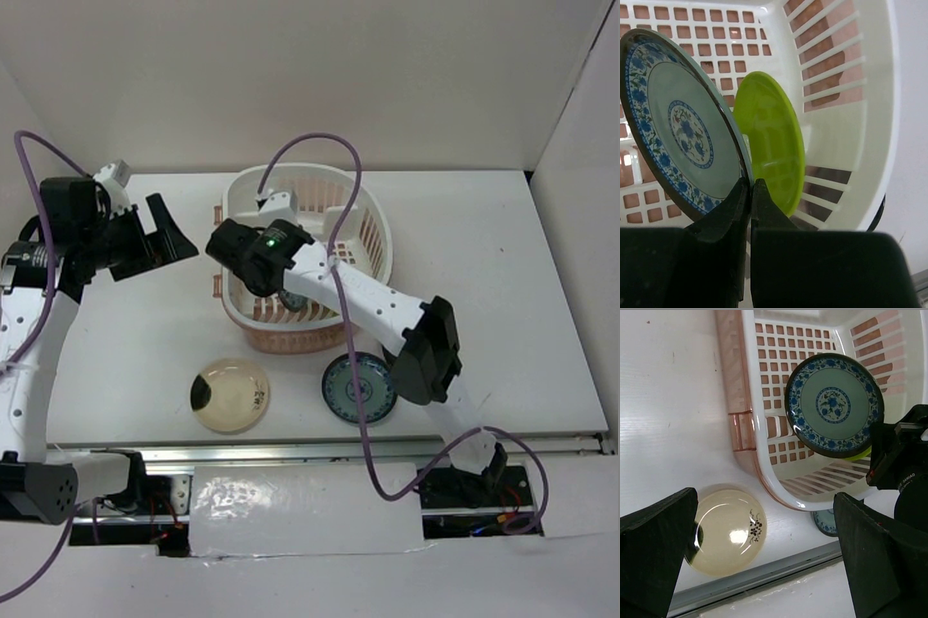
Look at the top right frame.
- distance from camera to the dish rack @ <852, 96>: 27.1 cm
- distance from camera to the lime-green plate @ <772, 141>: 25.4 cm
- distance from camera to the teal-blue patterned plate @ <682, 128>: 18.3 cm
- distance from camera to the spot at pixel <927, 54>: 50.2 cm
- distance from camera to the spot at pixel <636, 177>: 24.1 cm
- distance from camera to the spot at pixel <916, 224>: 49.7 cm
